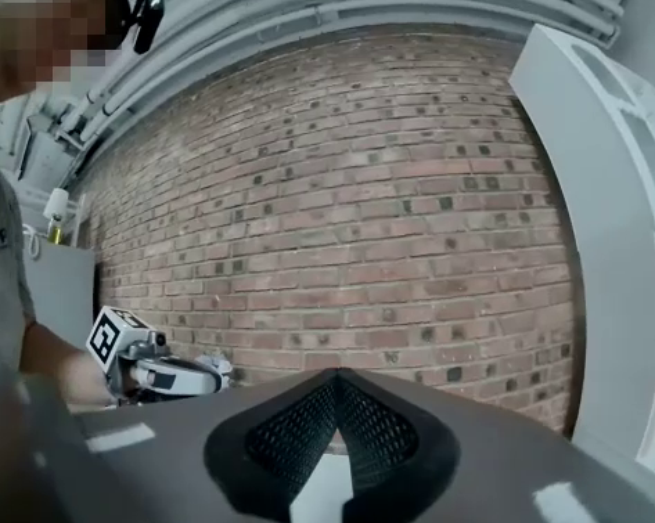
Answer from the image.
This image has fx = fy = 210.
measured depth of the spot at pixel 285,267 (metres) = 0.613
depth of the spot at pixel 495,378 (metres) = 0.416
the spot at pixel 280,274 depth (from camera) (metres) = 0.613
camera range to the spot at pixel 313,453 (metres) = 0.073
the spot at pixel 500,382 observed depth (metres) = 0.409
